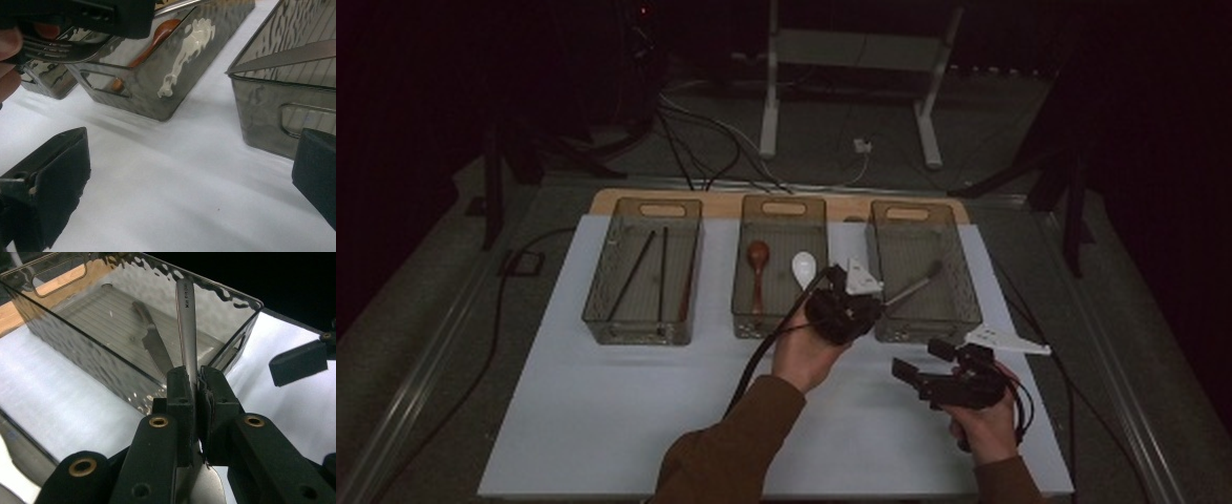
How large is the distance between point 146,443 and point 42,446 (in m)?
0.20

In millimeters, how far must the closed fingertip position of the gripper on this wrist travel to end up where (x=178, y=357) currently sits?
184

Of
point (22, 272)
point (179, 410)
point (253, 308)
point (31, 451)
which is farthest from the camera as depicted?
point (22, 272)

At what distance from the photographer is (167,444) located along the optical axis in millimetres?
62

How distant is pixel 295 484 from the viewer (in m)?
0.05

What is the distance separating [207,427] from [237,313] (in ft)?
0.73

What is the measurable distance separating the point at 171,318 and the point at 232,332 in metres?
0.10

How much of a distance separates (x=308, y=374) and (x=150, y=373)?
0.538ft

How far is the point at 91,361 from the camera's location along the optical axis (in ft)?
0.78

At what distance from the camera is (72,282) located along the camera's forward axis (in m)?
0.34

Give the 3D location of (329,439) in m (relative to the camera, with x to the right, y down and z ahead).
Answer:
(0.167, 0.064, 0.231)

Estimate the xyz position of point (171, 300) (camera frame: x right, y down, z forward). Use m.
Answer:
(0.005, -0.109, 0.322)

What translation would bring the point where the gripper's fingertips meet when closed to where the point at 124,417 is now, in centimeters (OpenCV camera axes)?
(-5.7, 3.4, 12.9)

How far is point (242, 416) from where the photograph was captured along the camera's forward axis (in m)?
0.07

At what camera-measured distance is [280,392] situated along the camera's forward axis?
264 millimetres

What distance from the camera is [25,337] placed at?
1.014 ft

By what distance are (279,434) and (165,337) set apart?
0.858ft

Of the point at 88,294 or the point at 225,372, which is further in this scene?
the point at 88,294

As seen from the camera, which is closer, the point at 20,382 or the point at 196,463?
the point at 196,463

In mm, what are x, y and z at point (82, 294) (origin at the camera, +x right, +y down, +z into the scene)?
(-135, -132, 362)

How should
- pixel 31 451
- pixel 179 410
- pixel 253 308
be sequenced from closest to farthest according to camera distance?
pixel 179 410, pixel 31 451, pixel 253 308

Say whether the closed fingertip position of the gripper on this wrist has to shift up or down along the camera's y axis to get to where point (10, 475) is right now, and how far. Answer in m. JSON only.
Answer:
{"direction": "down", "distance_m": 0.072}

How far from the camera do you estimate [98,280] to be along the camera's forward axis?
37.1 centimetres

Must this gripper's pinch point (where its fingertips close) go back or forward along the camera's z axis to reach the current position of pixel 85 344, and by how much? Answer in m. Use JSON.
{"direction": "forward", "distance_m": 0.104}

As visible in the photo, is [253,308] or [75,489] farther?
[253,308]

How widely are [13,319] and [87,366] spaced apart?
202mm

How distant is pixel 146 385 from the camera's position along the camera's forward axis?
0.19 metres
